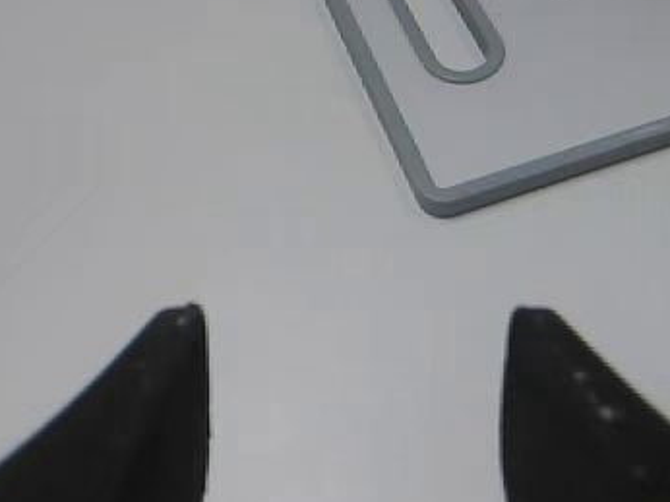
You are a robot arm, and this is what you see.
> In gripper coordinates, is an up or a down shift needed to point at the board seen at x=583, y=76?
down
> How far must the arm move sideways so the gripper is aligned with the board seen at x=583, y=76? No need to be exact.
right: 106mm
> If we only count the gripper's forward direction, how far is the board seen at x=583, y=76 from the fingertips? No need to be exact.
300mm
